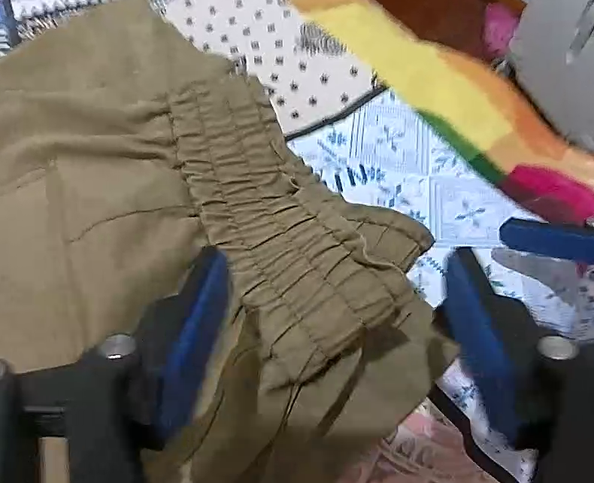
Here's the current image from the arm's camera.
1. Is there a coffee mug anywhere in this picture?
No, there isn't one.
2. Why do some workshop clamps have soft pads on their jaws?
The pads help keep the jaws from denting or scratching whatever is being held.
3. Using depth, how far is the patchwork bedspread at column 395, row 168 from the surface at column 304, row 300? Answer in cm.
13.8 cm.
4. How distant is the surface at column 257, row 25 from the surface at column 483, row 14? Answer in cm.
110.4 cm.
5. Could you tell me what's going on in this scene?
A gripper with black and blue fingers is positioned over a khaki-brown garment with a gathered, elastic-looking band. The garment lies on colorful fabric with several different prints, including dots and blue florals. A yellow, orange and green striped area curves along the upper right.
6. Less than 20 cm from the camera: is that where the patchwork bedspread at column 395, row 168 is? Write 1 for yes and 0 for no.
0
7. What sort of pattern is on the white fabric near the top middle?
It has small dark dots scattered across it.
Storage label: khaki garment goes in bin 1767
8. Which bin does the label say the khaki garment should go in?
Bin 1767
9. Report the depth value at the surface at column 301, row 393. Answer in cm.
17.4 cm.
